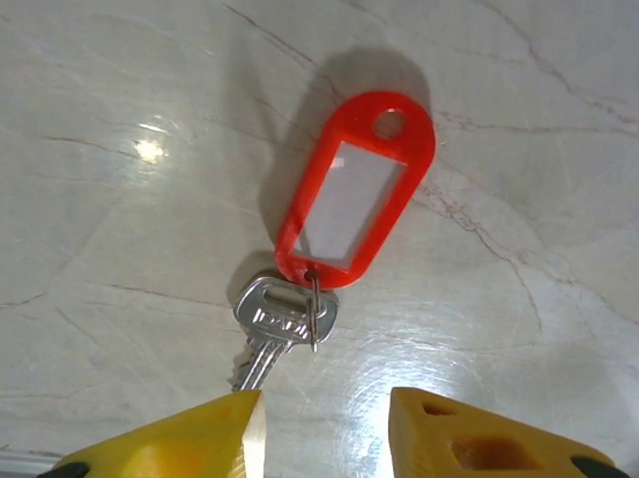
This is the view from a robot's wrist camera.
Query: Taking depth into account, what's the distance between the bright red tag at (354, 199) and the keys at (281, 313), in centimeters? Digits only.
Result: 3.7
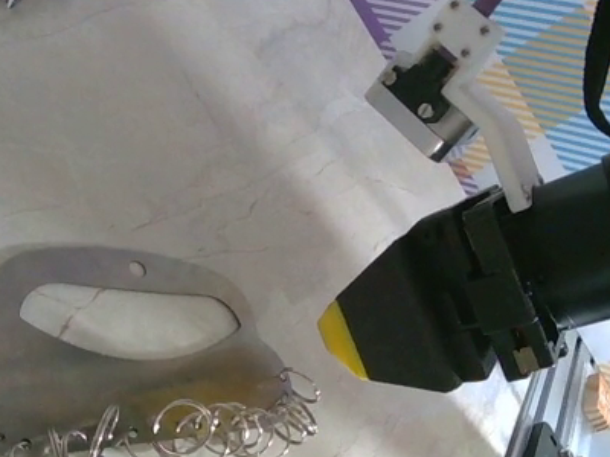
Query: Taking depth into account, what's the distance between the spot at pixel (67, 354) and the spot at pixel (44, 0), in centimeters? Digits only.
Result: 17.7
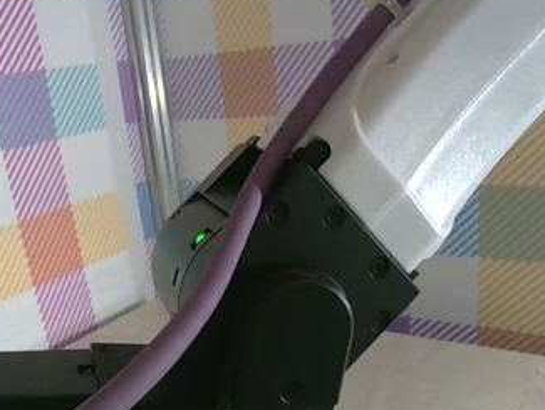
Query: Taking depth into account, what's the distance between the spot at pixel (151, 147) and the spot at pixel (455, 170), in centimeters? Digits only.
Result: 82.4
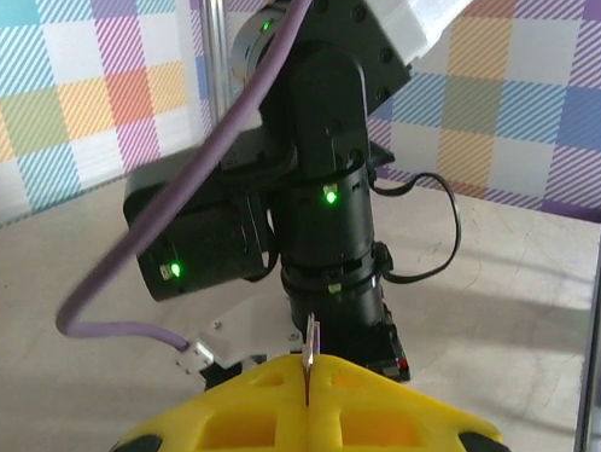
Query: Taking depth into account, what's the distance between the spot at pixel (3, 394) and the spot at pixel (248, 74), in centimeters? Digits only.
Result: 34.7
